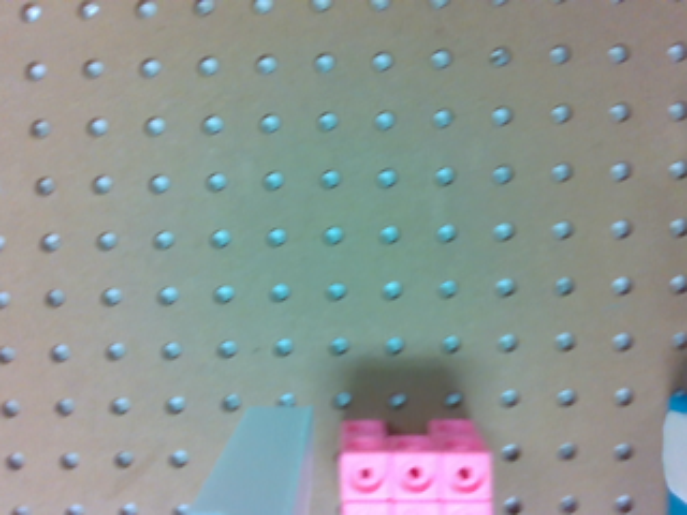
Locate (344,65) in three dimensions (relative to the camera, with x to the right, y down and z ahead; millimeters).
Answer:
(0, -64, 222)

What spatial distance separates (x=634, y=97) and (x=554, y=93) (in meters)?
0.026

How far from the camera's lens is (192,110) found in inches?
8.86

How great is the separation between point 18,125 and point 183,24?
0.066 meters

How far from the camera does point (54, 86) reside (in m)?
0.226

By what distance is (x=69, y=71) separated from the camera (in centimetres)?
22.5

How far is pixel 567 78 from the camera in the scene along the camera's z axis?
222mm

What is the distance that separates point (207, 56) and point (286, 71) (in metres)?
0.027

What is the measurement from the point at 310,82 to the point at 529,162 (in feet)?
0.259

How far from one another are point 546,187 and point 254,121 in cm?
10.2

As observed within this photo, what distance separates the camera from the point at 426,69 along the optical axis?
0.729ft

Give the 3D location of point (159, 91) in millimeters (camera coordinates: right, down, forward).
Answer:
(-63, -56, 225)

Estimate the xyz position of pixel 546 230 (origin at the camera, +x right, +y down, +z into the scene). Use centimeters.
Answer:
(6.9, -0.9, 22.6)

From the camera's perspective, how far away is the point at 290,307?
0.229 meters

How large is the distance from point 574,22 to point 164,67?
13.8 cm

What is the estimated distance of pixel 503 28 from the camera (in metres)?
0.221

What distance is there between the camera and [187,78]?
0.224m

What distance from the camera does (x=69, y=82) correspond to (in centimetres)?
22.5
